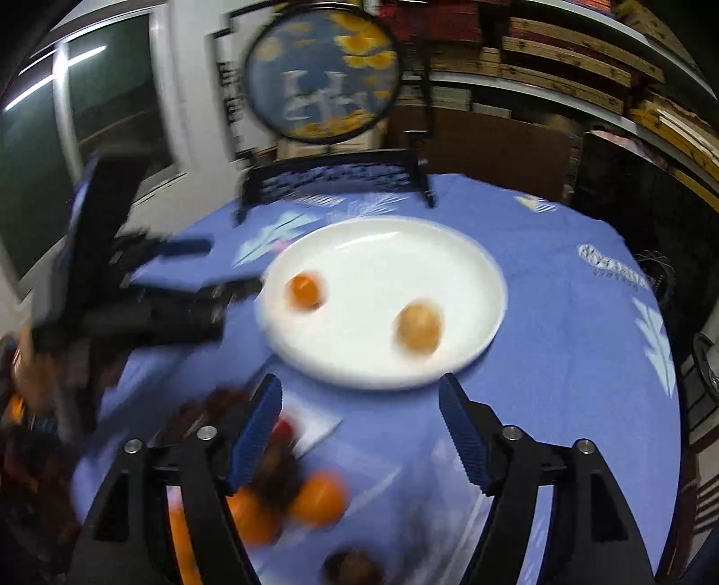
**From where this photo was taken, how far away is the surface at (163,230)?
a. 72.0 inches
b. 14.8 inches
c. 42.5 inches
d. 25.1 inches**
c

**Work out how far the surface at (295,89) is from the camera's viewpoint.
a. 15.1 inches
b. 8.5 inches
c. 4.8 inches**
a

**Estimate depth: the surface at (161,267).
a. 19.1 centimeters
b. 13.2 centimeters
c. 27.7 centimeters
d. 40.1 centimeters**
d

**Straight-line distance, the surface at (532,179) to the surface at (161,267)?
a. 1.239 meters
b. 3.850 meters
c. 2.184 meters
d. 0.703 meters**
a

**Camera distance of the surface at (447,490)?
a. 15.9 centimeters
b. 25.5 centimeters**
a

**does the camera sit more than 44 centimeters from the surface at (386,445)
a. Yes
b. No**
b

